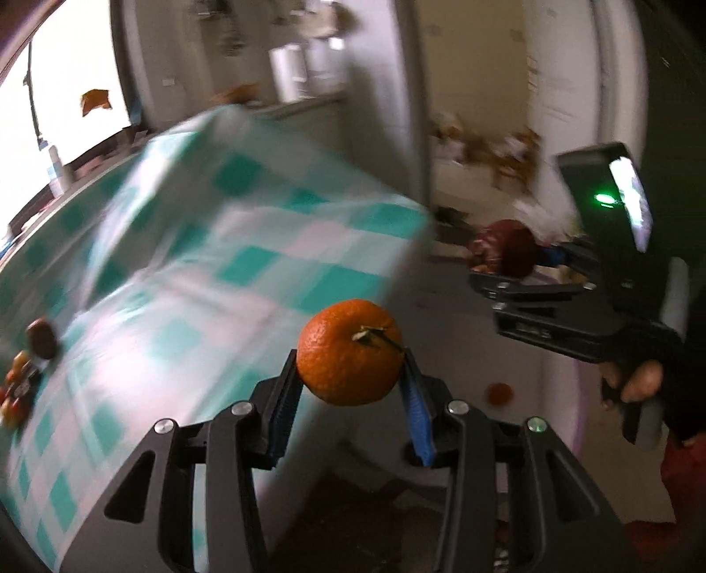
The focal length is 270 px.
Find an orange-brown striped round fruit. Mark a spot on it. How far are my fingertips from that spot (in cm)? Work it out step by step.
Where the fingertips would meet: pixel (351, 360), depth ≈ 13.1 cm
Orange-brown striped round fruit: pixel (347, 366), depth ≈ 9.3 cm
Forward = object depth − fingertip depth = 9.3 − 13.1 = -3.8 cm
Right of the fingertips ≈ -0.2 cm
Down from the fingertips ≈ -0.8 cm
Straight-line distance = √(forward² + right² + down²) = √((-3.8)² + (-0.2)² + (-0.8)²) = 3.9 cm
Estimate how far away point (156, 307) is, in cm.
23.6
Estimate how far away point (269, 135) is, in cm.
31.5
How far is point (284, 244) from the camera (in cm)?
27.1
